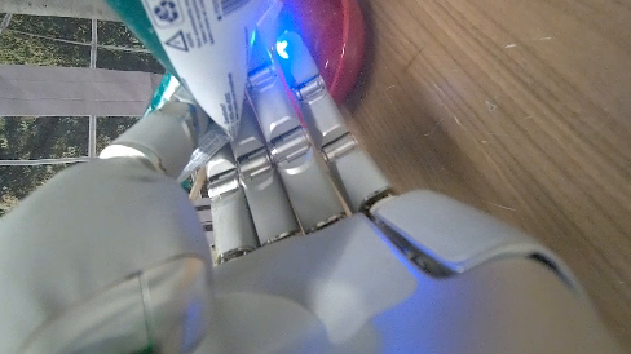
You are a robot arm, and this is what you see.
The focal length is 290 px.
Depth estimate for the surface at (39, 9), please.
(A) 117.4cm
(B) 68.3cm
Answer: (B)
Tell me how far into the scene the red bowl at (321, 22) sits, measured from the camera.
(A) 34.4cm
(B) 10.2cm
(C) 5.6cm
(D) 18.8cm
Answer: (A)
What's the distance to the surface at (574, 247) from the camera position?
(A) 9.4cm
(B) 13.2cm
(C) 26.2cm
(D) 18.6cm
Answer: (D)
Let me know the depth of the surface at (286, 172).
(A) 11.2cm
(B) 5.3cm
(C) 1.2cm
(D) 2.5cm
Answer: (A)
Do you think the surface at (74, 144) or the surface at (379, 102) is closer to the camera?
(A) the surface at (379, 102)
(B) the surface at (74, 144)
Answer: (A)
How far off is the surface at (16, 52) from whoever took this picture?
(A) 127.1cm
(B) 58.2cm
Answer: (B)
